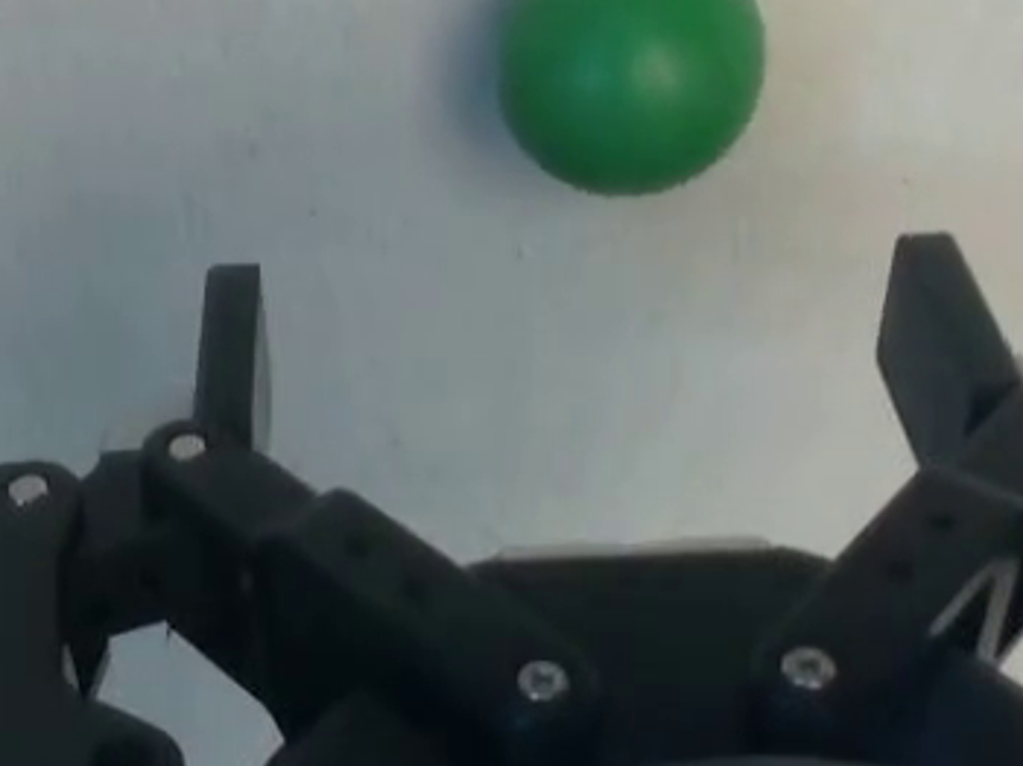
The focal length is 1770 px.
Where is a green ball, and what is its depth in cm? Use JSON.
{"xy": [635, 54], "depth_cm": 27.7}
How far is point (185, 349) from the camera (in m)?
0.367
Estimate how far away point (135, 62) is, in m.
0.324
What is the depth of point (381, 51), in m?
0.320
